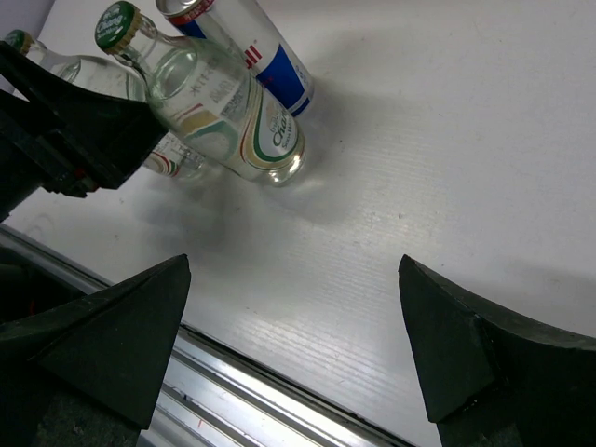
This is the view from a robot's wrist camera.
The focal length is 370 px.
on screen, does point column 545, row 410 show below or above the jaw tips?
below
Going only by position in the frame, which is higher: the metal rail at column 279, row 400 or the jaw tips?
the jaw tips
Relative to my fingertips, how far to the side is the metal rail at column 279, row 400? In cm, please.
left by 1.3
